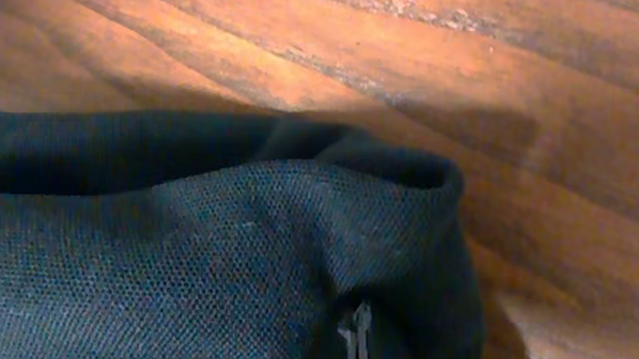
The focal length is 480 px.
dist the point at column 396, row 108 to the fabric at column 113, row 282 in cm?
Around 7.5 cm
In this photo, does the fabric at column 113, row 282 lie less than 20 cm from the point the shot was taken from?
Yes
Give me the depth of the point at column 467, row 270. [cm]
Around 10.0 cm
What is the depth value of the point at column 396, row 108 in cm?
Around 11.5 cm
How far from the camera would you say the point at column 260, row 28 is in cm?
Around 12.7 cm
What's the distance to the point at column 452, row 278 from the camera position in cm?
Around 9.5 cm
Determine whether the point at column 412, row 175 is positioned at a distance of less than 20 cm from the camera.
Yes
